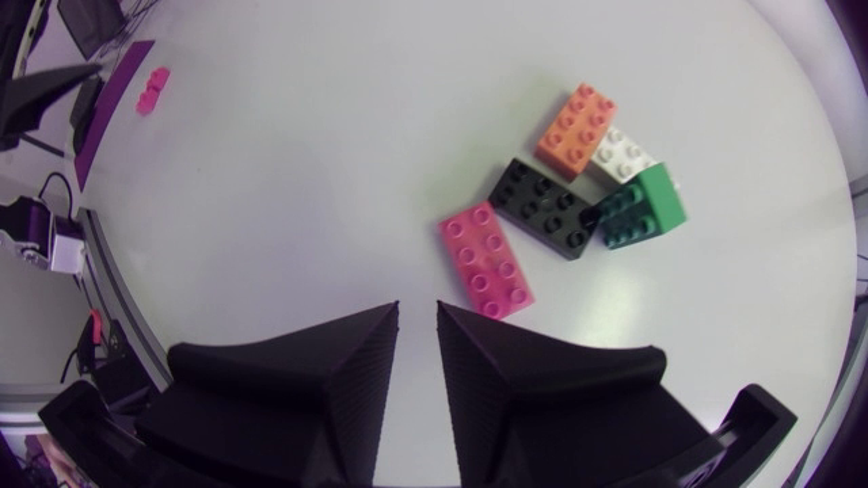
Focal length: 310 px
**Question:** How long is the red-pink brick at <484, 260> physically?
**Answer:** 6.2 cm

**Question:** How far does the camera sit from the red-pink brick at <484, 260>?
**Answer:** 16.5 cm

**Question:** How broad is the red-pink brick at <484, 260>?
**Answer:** 3.2 cm

